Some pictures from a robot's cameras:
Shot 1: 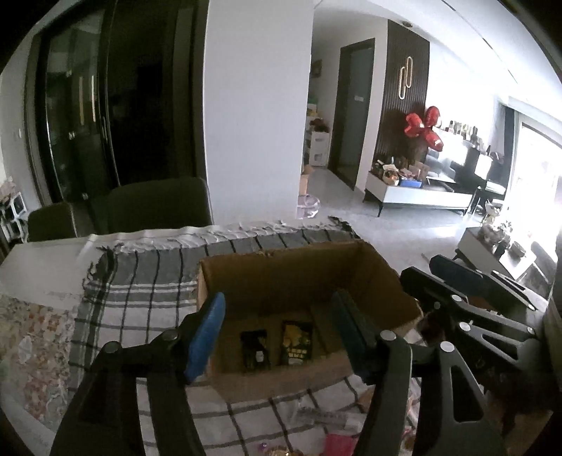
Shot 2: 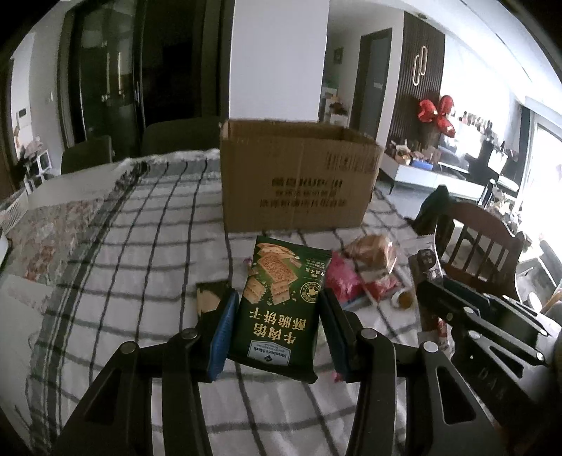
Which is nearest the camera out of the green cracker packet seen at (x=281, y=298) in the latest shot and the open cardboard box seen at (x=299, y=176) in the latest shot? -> green cracker packet
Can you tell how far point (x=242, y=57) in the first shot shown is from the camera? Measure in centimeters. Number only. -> 84.6
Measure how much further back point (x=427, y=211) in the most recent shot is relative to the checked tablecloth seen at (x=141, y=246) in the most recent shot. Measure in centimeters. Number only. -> 14.5
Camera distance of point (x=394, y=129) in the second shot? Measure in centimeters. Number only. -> 201.4
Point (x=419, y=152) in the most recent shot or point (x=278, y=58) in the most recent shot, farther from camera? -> point (x=419, y=152) in the most recent shot
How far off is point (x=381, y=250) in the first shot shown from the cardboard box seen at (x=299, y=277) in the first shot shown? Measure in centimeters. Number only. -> 164.9
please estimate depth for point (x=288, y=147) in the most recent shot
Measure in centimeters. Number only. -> 25.0
